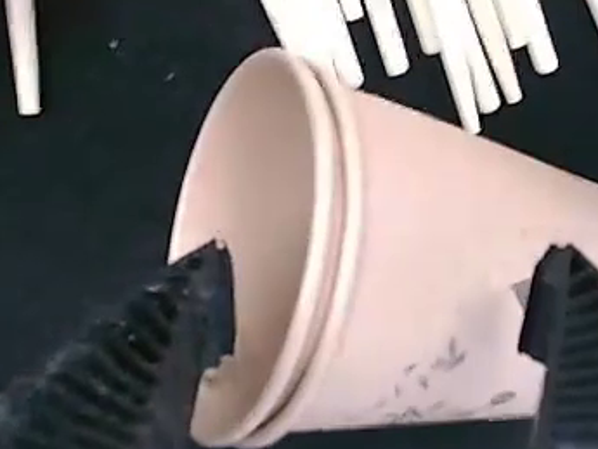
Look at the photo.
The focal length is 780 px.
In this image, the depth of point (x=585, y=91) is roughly 7.9 in.
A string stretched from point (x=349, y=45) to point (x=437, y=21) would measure 0.9 in.
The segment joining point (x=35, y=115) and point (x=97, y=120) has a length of 0.5 in.
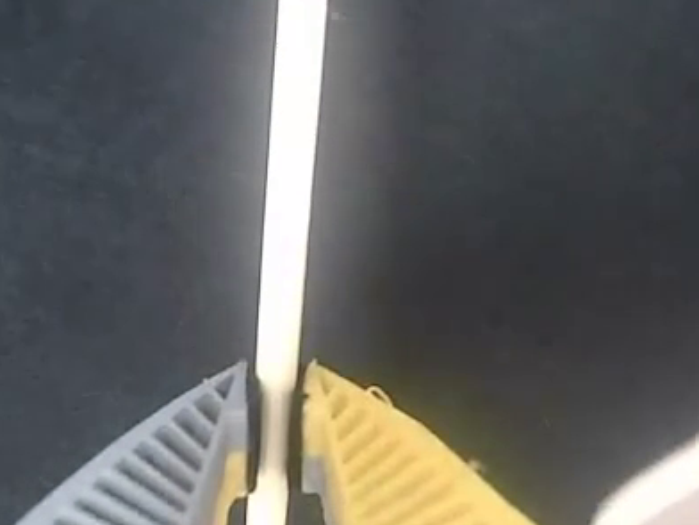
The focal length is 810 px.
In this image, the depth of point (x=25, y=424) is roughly 6.1 in.
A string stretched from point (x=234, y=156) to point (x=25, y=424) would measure 2.7 in.
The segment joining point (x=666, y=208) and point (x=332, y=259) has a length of 2.3 in.
